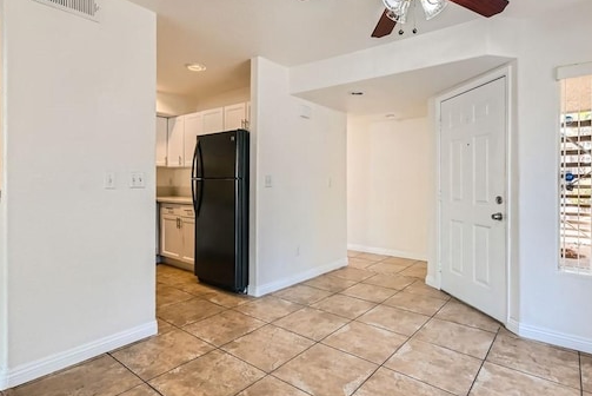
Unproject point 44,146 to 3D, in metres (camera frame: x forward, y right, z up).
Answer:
(2.08, -1.49, 0.31)

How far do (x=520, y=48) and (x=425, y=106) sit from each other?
178cm

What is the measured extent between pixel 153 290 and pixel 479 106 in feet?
10.3

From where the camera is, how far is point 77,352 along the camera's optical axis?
2.27 metres

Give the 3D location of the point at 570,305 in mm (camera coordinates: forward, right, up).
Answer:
(2387, 1939, -756)

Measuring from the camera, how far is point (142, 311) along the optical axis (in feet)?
8.53

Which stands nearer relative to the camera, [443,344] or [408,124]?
[443,344]

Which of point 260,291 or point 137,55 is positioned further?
point 260,291

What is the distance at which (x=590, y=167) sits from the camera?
228cm

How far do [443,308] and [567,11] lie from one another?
2.56m

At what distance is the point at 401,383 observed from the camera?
2008 mm

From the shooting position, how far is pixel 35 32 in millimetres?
2001

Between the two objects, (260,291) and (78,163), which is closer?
(78,163)

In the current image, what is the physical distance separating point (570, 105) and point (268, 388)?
2.75 meters

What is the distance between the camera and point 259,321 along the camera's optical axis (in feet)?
9.55

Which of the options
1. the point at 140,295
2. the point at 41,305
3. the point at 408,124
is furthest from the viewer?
the point at 408,124

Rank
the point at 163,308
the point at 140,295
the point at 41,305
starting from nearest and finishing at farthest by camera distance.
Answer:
the point at 41,305 < the point at 140,295 < the point at 163,308

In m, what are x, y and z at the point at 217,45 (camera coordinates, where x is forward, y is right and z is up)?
(3.10, -0.72, 1.40)

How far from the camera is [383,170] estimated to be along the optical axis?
534 centimetres

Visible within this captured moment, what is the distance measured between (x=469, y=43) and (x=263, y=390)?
2782 millimetres

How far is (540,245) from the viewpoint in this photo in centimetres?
249

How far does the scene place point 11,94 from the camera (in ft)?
6.37

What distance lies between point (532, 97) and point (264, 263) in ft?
9.06
